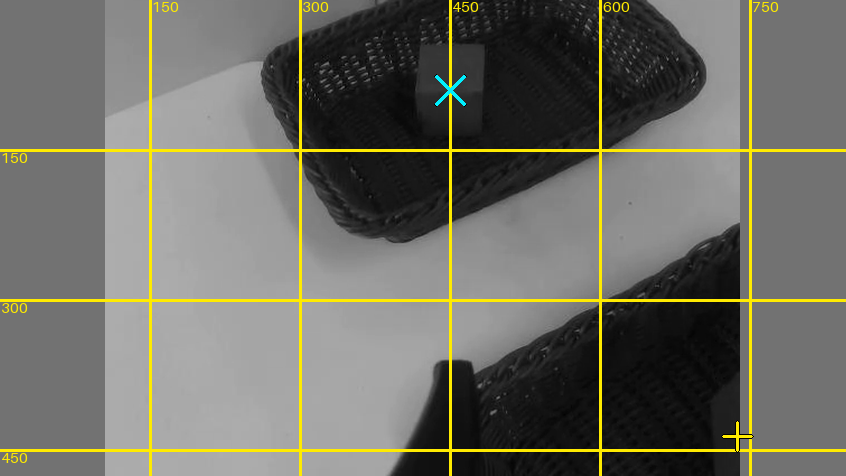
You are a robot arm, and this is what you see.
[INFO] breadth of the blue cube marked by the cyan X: 5 centimetres
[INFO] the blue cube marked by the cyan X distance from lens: 49 centimetres
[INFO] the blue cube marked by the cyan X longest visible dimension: 7 centimetres
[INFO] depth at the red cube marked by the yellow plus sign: 36 centimetres
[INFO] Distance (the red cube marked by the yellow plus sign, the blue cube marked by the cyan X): 28 centimetres
